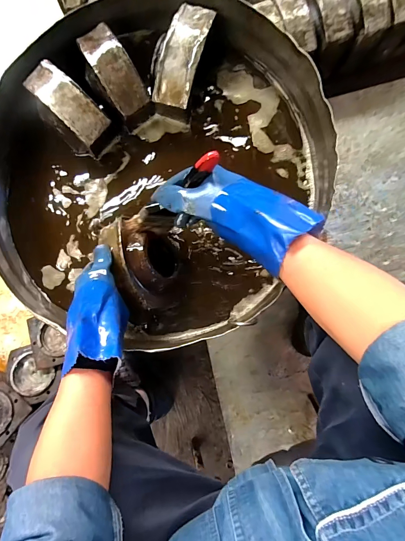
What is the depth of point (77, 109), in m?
0.484
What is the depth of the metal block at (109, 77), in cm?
52.3
